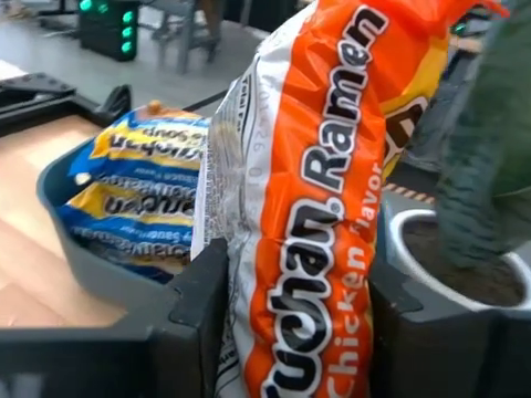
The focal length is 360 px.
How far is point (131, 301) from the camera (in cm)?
21.9
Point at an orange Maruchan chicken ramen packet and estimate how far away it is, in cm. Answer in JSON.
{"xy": [320, 111], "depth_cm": 7.1}
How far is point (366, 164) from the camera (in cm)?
7.1
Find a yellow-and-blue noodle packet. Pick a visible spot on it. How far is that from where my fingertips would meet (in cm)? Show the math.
Where the fingertips would meet: pixel (268, 259), depth: about 10.9 cm
Yellow-and-blue noodle packet: pixel (128, 215), depth: about 20.2 cm
Ahead = object depth - fingertip depth = 20.2 - 10.9 = 9.3 cm
Right of the fingertips: about -7.0 cm
Down from the fingertips: about -0.9 cm
Straight-line distance = sqrt(ahead^2 + right^2 + down^2) = sqrt(9.3^2 + (-7.0)^2 + (-0.9)^2) = 11.7 cm
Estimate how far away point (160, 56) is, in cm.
328.1
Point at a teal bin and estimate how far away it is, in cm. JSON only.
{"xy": [123, 287], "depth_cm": 21.2}
